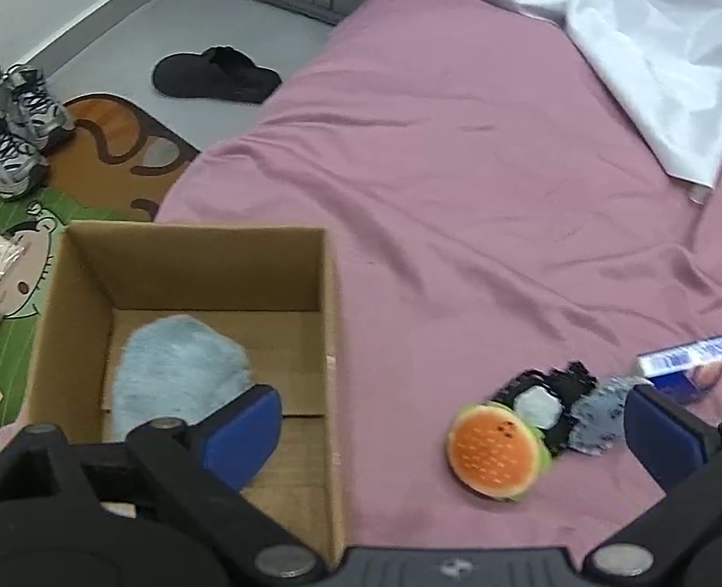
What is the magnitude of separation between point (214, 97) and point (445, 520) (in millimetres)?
1056

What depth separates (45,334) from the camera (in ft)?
0.880

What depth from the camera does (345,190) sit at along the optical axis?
16.73 inches

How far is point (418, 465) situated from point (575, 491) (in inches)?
3.87

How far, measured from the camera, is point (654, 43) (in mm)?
582

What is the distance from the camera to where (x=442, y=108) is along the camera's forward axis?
492mm

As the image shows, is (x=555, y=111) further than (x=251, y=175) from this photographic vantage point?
Yes

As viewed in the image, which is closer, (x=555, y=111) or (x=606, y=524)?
(x=606, y=524)

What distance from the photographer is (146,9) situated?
1.362 meters

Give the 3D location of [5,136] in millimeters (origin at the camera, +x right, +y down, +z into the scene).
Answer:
(-713, -284, 948)

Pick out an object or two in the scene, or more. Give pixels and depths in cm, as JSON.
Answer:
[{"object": "cartoon mat", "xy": [8, 357], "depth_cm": 82.8}, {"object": "fluffy light-blue plush", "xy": [179, 369], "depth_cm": 27.4}, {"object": "black slipper", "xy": [214, 78], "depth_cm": 112.1}, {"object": "pink bed", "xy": [508, 202], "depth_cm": 44.1}, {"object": "cardboard box", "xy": [328, 326], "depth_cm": 27.5}, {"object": "burger plush", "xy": [496, 450], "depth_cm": 31.2}]

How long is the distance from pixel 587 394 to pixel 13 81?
1202 mm

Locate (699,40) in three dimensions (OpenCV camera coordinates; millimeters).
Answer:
(417, -317, 582)

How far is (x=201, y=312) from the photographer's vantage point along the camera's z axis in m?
0.373

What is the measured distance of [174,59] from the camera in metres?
1.145

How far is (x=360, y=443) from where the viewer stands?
1.129 feet

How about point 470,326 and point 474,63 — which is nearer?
point 470,326

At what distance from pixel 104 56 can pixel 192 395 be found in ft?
4.225
